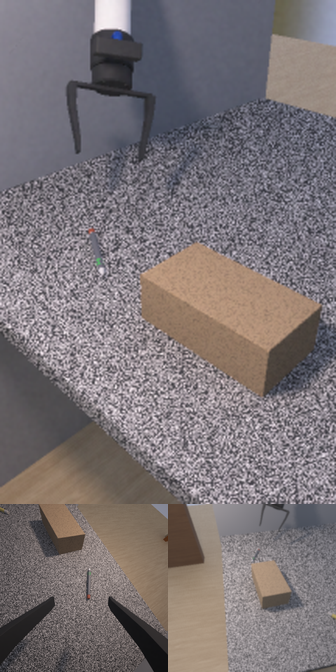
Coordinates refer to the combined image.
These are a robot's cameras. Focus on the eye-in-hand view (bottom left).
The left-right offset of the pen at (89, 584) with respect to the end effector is 0.02 m to the right.
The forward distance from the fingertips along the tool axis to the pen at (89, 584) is 0.14 m.
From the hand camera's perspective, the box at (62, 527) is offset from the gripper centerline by 0.18 m up.
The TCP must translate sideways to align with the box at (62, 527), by 0.07 m to the left.
